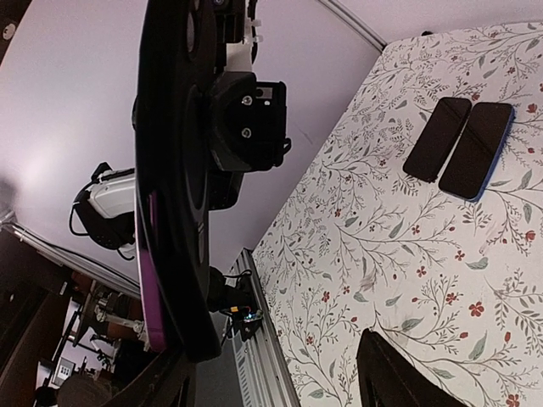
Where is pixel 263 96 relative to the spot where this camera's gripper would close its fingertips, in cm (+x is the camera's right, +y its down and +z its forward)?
(-0.8, -12.8, 10.5)

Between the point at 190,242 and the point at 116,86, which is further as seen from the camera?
the point at 116,86

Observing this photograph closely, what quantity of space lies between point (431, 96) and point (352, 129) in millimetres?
222

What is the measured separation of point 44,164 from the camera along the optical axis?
2.068ft

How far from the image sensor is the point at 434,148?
0.38 metres

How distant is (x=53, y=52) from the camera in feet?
1.76

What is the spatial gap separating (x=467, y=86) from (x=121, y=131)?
0.76m

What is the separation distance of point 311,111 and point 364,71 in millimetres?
205

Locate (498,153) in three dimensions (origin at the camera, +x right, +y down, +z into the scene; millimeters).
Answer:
(274, -60, 275)

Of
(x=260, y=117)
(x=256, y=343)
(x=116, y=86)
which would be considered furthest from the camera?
(x=116, y=86)

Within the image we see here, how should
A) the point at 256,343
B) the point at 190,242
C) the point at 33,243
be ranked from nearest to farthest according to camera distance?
the point at 190,242, the point at 256,343, the point at 33,243

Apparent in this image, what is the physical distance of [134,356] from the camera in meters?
3.15

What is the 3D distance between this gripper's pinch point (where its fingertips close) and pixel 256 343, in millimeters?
515

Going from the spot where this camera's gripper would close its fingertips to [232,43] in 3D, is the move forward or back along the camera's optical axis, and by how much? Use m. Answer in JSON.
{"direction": "forward", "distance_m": 0.087}

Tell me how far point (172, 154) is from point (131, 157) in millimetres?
711

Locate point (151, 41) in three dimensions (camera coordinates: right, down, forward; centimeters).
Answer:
(-3.6, -4.8, 7.2)

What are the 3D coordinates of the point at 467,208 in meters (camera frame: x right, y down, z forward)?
(0.235, 0.007, 0.296)

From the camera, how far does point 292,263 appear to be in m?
0.59

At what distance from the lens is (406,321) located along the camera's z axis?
11.82 inches

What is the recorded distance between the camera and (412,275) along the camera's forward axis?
0.33m

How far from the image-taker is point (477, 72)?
13.89 inches

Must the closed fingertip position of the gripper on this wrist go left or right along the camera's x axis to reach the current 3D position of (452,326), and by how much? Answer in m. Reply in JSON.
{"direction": "right", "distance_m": 0.188}

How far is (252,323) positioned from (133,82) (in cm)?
64.1

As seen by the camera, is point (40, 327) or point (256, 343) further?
point (40, 327)

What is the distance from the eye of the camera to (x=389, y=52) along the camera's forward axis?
2.077 feet

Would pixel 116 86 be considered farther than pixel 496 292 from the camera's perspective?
Yes

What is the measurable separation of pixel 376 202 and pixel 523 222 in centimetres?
25.2
